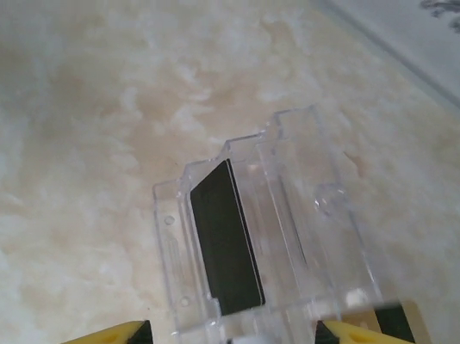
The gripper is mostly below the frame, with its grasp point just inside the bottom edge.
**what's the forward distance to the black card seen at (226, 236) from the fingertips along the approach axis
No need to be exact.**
11 centimeters

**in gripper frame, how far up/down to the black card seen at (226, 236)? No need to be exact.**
3 centimeters down

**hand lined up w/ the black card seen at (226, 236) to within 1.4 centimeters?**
nope

